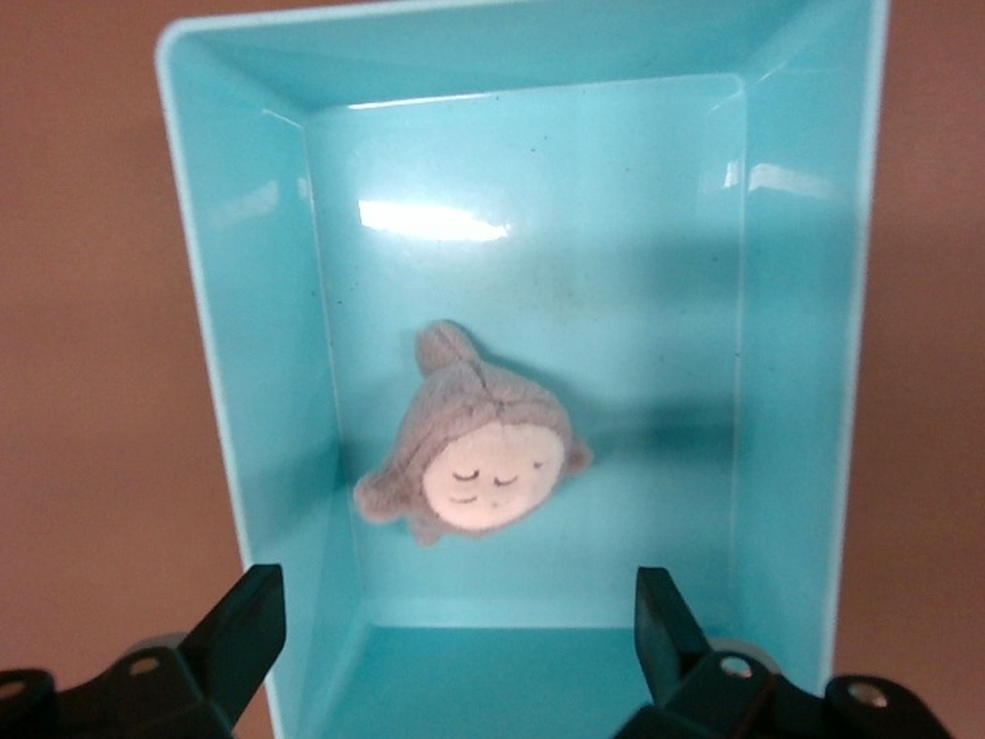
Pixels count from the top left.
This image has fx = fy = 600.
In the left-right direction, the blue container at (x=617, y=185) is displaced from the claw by 70 mm right.
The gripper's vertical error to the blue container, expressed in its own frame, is 145 mm up.
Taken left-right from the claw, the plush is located 6 mm right.
